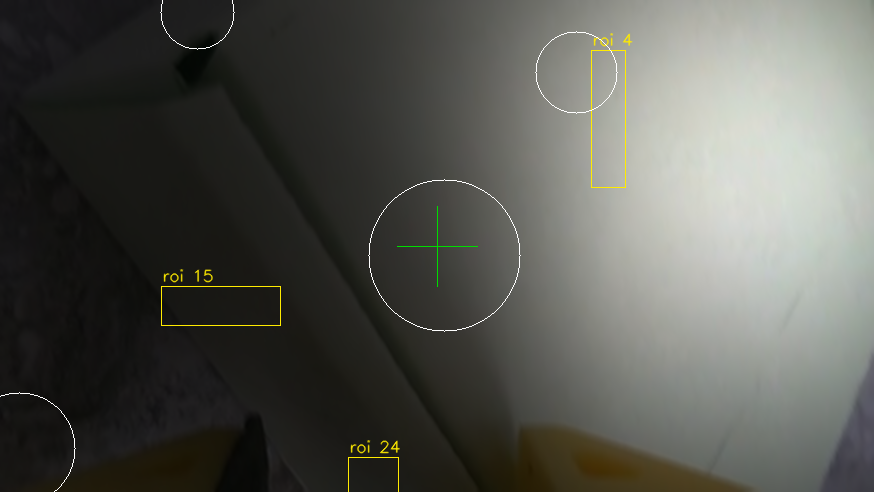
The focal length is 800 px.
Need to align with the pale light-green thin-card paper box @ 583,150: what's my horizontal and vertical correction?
You'd go 26 millimeters right and 30 millimeters up.
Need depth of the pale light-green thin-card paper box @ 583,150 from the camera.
The pale light-green thin-card paper box @ 583,150 sits about 101 millimeters away.
